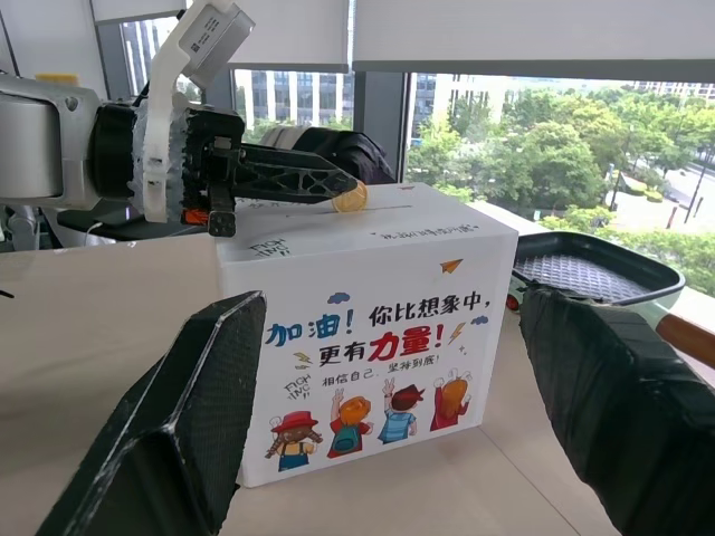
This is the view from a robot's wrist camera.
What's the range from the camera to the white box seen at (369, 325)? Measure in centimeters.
23.7cm.
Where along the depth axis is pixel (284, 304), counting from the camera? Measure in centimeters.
22.0cm.
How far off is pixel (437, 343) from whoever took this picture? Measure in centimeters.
25.6cm.
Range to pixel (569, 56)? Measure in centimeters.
85.6cm.
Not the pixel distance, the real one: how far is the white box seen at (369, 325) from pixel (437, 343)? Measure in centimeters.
4.7cm.
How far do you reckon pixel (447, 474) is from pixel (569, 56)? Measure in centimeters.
87.2cm.
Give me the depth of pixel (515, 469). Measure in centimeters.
28.3cm.
